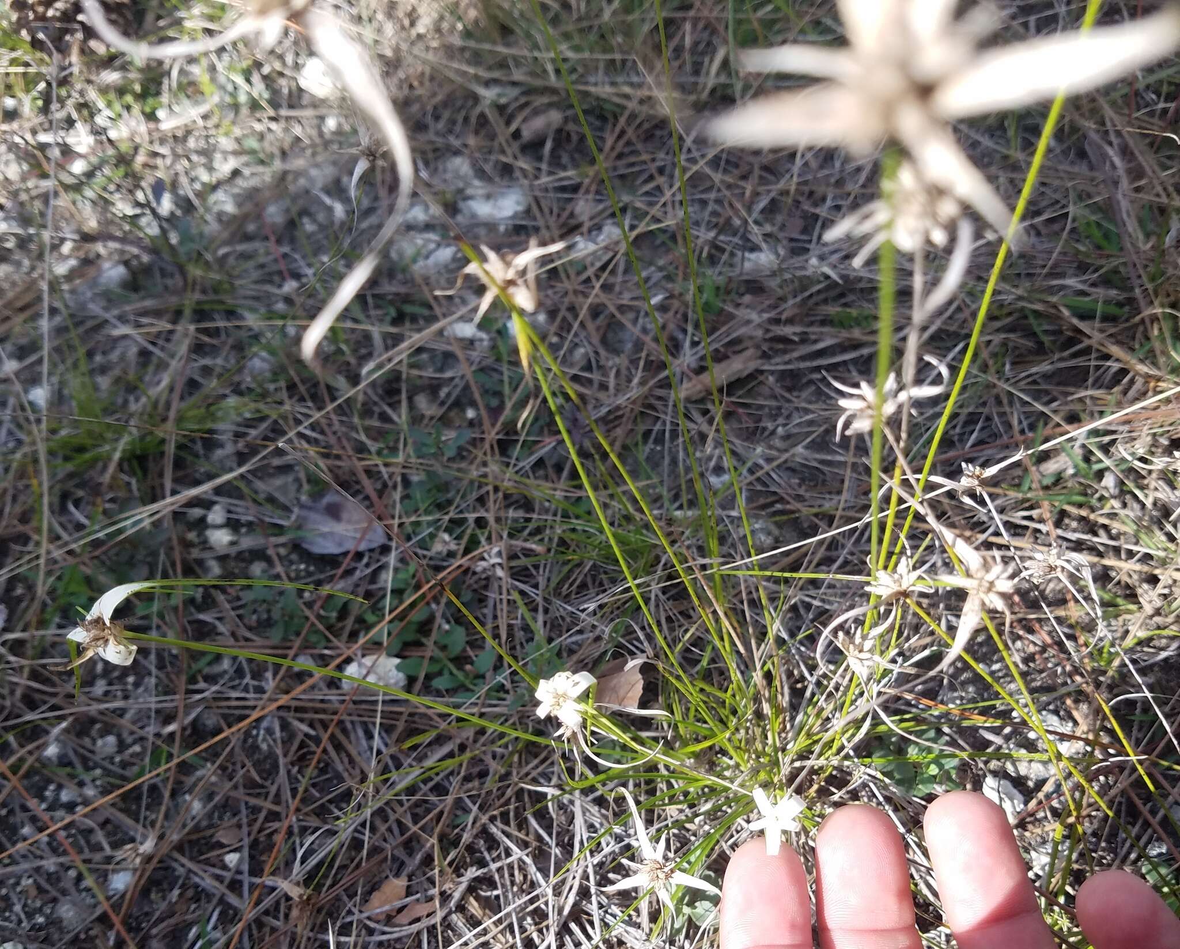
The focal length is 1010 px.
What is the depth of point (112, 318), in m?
0.485
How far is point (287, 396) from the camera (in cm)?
45.5
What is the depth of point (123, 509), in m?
0.437
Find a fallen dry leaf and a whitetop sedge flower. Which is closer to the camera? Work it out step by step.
Fallen dry leaf: at (337, 525), depth: about 43.0 cm
Whitetop sedge flower: at (976, 585), depth: about 23.7 cm
Depths: 23.7 < 43.0
Answer: whitetop sedge flower
